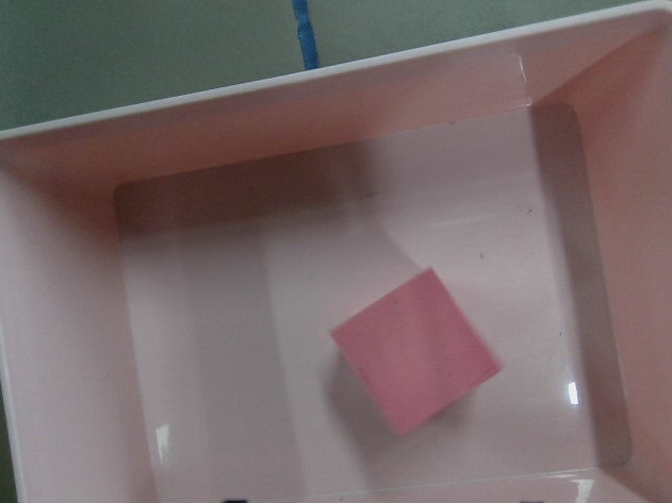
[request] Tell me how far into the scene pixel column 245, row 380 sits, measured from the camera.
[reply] 12.6 inches
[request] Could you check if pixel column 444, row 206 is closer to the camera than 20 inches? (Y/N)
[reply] Y
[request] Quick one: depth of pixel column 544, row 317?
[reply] 11.7 inches
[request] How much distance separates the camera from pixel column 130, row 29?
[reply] 13.1 inches
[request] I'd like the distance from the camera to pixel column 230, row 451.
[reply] 12.6 inches
